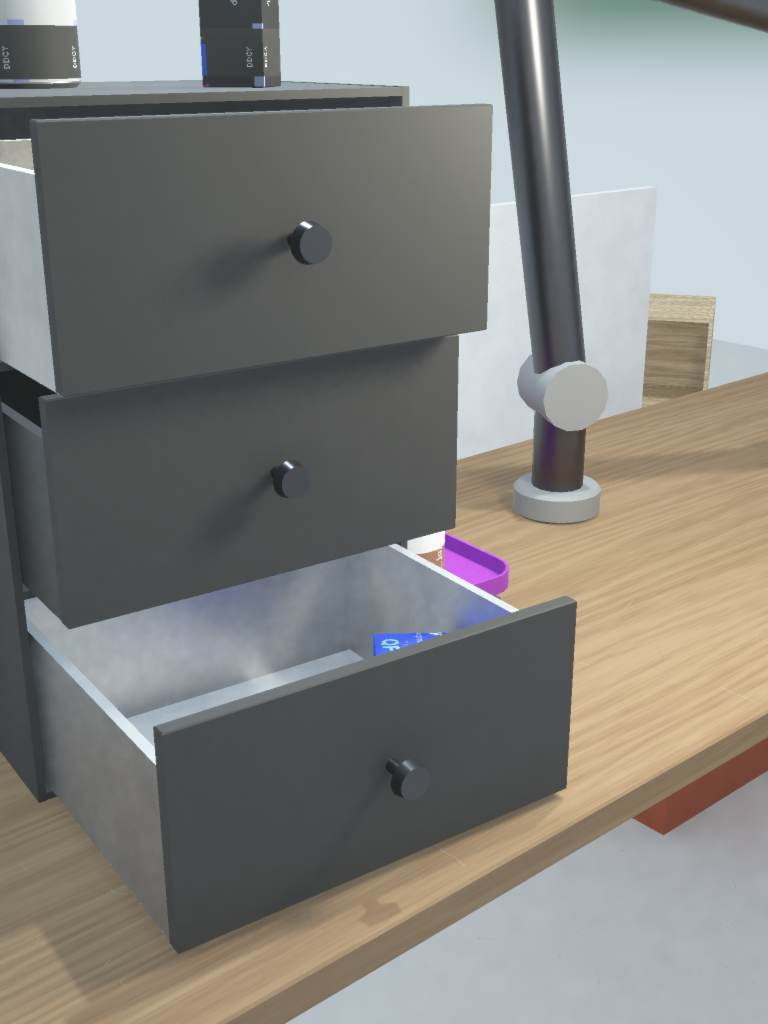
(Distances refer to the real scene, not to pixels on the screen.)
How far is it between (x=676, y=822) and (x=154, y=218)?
184.5 cm

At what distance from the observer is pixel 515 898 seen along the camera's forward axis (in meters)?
2.116

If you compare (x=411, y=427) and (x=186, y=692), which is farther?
(x=186, y=692)

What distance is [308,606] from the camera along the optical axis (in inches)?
44.57

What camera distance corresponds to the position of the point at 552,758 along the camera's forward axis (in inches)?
36.88

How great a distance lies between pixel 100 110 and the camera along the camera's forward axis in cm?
111.5

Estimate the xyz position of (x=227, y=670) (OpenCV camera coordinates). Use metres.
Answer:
(-0.138, 0.140, 1.101)

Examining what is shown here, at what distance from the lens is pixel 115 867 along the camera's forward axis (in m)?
0.863

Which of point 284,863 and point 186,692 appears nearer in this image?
point 284,863

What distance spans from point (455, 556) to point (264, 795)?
0.649m

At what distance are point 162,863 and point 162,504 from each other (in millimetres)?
236

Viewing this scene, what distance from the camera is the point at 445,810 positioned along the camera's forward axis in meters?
0.886

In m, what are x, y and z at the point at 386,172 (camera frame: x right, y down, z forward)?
(0.002, -0.227, 0.834)

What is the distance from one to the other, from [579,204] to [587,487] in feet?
2.851

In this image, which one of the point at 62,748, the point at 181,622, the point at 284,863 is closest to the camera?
the point at 284,863

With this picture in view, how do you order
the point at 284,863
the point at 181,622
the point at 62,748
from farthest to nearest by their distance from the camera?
the point at 181,622 > the point at 62,748 > the point at 284,863

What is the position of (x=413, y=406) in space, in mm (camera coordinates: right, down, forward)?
(22, -80, 948)

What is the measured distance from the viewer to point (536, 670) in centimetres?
89.8

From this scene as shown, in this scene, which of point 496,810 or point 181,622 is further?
point 181,622

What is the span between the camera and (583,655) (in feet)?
3.877

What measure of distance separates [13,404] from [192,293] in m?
0.354

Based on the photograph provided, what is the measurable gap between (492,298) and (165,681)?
1.241 m

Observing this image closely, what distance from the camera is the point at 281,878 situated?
815 mm
